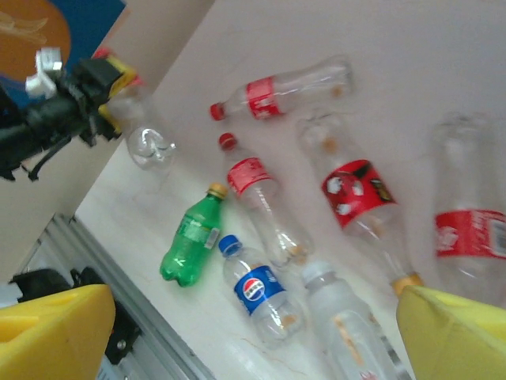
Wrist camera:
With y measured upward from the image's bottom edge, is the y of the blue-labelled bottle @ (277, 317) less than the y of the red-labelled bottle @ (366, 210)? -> yes
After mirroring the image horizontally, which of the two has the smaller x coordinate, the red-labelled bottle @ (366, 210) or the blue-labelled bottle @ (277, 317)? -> the red-labelled bottle
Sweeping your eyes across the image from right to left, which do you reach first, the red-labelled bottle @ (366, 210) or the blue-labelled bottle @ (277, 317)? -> the red-labelled bottle
